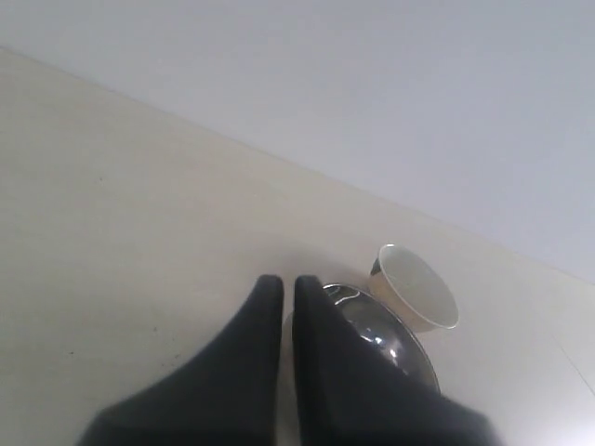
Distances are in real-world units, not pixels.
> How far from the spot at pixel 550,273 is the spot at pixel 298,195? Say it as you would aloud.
seventy centimetres
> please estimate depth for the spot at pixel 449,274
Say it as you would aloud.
seventy-five centimetres
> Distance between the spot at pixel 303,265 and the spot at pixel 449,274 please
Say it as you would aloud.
thirty-one centimetres
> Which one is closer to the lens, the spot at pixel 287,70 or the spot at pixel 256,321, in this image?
the spot at pixel 256,321
